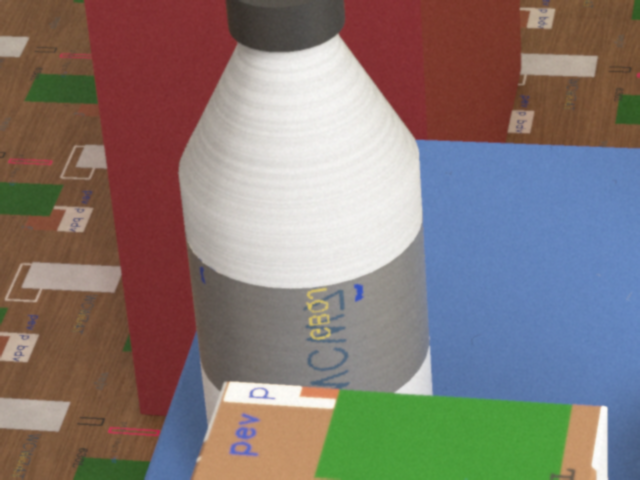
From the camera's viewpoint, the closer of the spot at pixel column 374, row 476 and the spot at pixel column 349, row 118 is the spot at pixel column 374, row 476.
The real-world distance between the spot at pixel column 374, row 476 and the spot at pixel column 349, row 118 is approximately 21.6 cm.
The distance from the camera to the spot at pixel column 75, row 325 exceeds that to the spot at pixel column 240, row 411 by 171.5 cm.
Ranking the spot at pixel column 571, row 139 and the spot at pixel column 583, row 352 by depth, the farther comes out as the spot at pixel column 571, row 139.
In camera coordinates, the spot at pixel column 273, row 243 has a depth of 67.5 cm.
